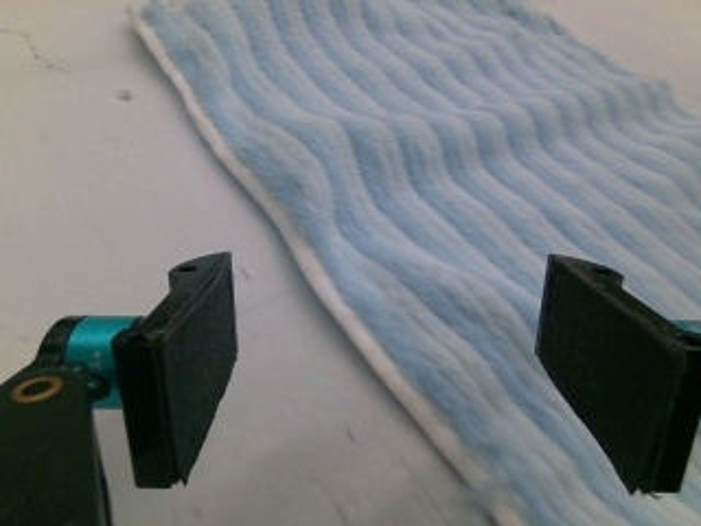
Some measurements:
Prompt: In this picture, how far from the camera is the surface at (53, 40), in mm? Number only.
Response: 207

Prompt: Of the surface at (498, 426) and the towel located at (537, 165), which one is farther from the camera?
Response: towel located at (537, 165)

